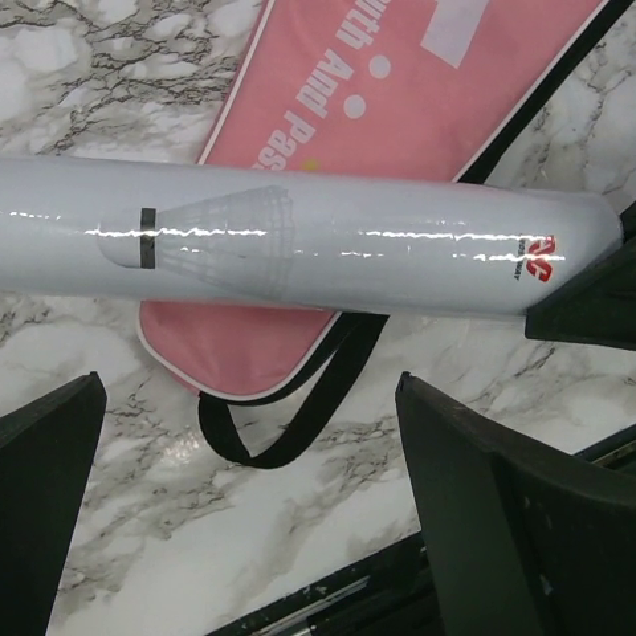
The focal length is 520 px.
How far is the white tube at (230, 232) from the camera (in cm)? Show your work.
Physical span ≈ 5.7 cm
Edge pixels: (226, 300), (234, 170)
Span in pixels = √((234 - 226)² + (300 - 170)²) = 130 px
Distance = focal length × physical span / span in pixels = 520 × 5.7 / 130 = 22.8 cm
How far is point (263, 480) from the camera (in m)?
0.318
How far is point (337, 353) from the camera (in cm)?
30.6
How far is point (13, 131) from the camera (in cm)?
28.1
